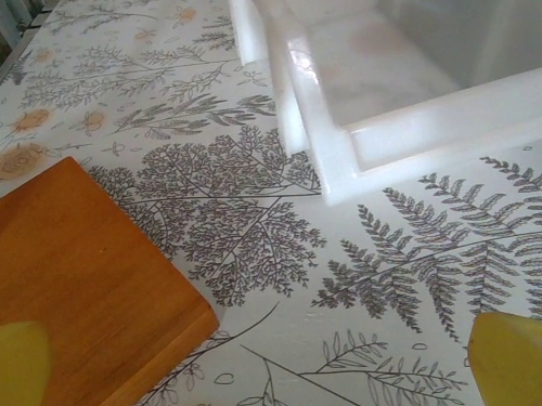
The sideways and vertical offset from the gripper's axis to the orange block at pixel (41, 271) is 88 mm left and 36 mm down.
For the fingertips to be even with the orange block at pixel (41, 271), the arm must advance 71 mm.
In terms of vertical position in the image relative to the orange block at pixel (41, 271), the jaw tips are further down.
